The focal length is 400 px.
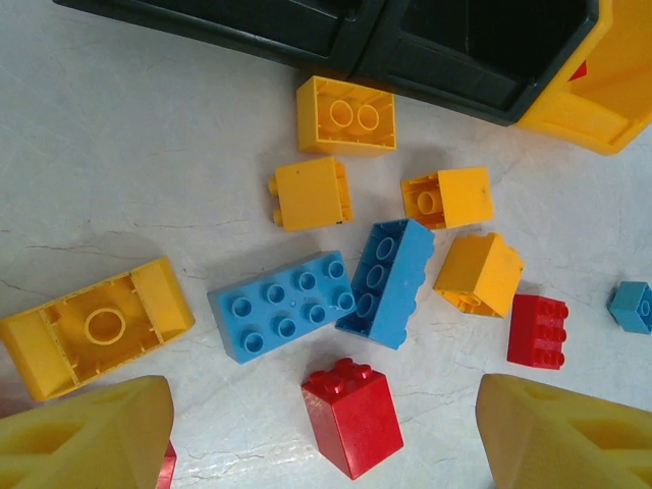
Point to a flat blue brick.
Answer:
(283, 306)

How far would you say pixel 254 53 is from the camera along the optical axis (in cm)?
17.2

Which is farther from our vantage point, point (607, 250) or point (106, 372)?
point (607, 250)

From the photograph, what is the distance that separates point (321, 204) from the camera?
0.18 meters

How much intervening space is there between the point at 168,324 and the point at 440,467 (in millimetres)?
193

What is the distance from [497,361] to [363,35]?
8.83 inches

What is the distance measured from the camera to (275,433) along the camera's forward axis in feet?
0.64

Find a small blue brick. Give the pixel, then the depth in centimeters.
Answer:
(632, 306), 32.5 centimeters

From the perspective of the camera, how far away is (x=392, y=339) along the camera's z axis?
19.3 cm

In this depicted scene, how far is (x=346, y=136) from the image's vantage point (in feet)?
0.67

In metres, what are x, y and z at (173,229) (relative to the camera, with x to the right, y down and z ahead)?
(-0.065, -0.007, 0.177)

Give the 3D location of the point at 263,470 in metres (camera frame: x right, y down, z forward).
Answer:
(-0.027, 0.109, 0.192)

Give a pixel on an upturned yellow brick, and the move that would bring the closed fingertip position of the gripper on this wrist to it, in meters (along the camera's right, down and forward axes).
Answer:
(97, 326), offset (-0.082, -0.006, 0.052)

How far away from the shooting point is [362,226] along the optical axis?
22.6 centimetres

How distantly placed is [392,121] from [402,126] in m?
0.04

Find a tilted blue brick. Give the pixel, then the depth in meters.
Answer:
(387, 282), 0.193 meters

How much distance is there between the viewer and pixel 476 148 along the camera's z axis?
10.75 inches

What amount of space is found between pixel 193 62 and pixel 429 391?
0.22 meters

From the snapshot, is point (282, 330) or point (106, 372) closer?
point (106, 372)

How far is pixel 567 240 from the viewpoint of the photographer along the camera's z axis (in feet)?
1.05

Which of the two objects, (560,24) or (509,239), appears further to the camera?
(509,239)
